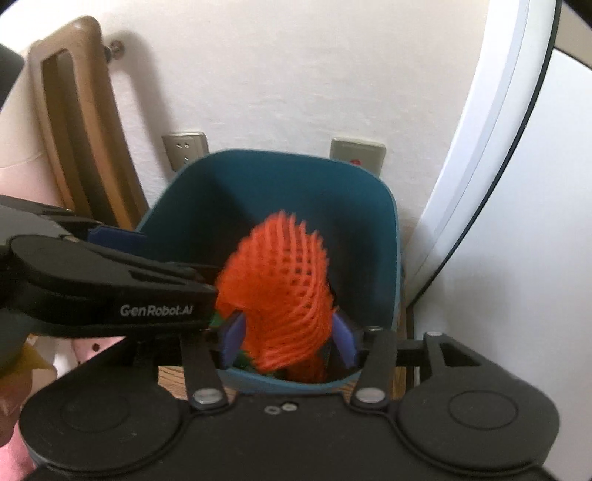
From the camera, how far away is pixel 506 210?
0.251 m

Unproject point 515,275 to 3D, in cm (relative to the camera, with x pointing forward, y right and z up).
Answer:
(22.4, 25.9, -2.6)

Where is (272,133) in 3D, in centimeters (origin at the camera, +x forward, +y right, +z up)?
(46.7, -1.8, 21.6)

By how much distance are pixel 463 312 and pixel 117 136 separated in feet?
1.925

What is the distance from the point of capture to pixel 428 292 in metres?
0.480

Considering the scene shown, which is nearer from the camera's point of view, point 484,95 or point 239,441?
point 239,441

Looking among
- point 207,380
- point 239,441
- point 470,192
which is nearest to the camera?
point 239,441

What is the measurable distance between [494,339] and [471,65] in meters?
0.359

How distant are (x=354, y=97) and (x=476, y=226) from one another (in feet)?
0.888

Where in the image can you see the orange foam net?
(285, 289)

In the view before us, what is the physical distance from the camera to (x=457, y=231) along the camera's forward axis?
381 millimetres

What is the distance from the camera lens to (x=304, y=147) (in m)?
0.486

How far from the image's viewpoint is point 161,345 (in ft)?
0.265

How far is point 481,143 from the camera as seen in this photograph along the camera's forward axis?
0.918 ft

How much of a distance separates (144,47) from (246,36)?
0.160m

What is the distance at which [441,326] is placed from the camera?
39.6cm

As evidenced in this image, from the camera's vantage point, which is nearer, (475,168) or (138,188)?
(475,168)

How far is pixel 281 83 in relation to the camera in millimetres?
371
